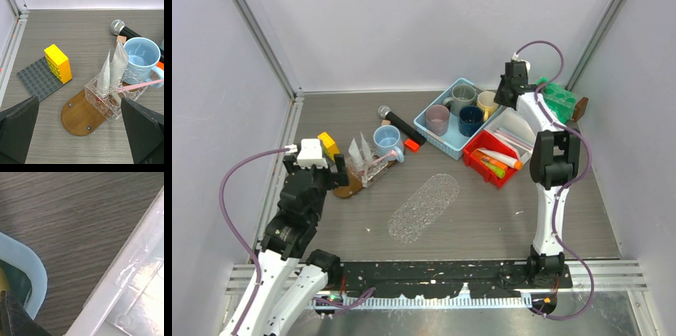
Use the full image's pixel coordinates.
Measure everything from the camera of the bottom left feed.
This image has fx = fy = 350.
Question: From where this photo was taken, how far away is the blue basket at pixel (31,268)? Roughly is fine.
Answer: 157 mm

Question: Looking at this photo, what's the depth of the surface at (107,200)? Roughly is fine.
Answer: 240 mm

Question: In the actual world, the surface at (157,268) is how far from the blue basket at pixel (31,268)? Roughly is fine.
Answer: 109 mm

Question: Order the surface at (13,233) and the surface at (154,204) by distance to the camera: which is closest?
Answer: the surface at (154,204)

